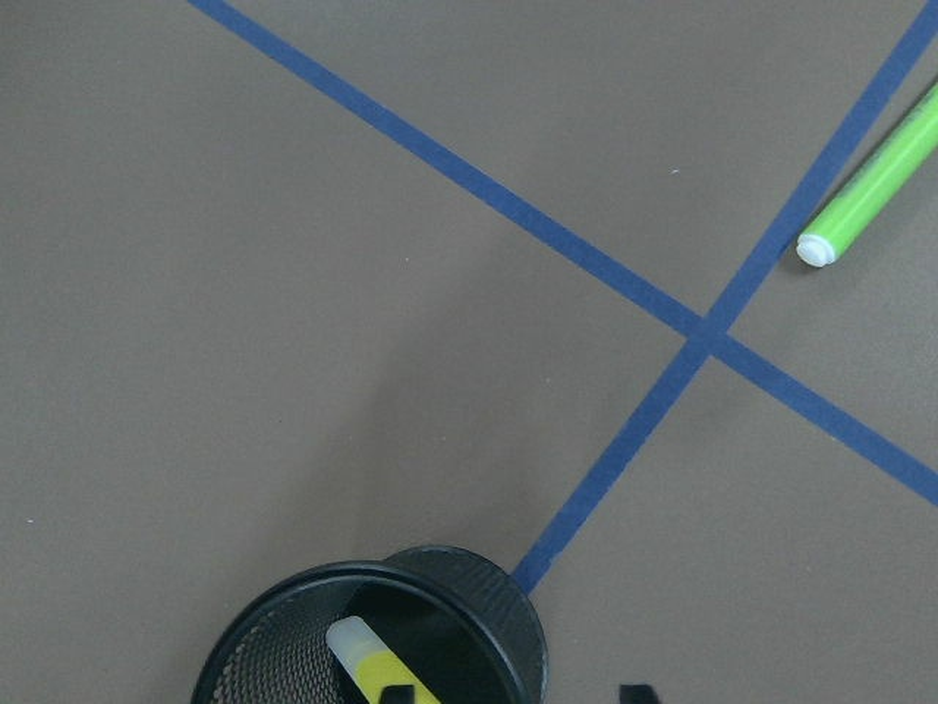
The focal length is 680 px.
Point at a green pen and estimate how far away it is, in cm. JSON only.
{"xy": [828, 235], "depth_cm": 25.1}
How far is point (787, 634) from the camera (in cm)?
23.9
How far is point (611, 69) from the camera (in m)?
0.289
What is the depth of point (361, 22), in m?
0.314
